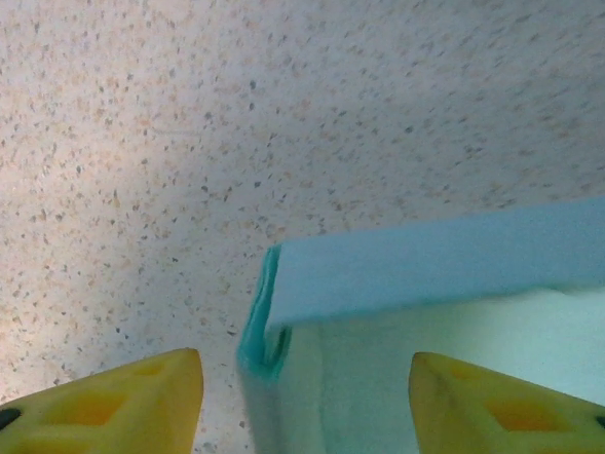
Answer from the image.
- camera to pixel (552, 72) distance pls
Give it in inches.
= 7.1
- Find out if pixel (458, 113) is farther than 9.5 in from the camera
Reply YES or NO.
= NO
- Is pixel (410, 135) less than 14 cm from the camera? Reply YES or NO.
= NO
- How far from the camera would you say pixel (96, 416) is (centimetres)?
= 7.2
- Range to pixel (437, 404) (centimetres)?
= 7.7
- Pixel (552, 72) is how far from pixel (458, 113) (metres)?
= 0.046
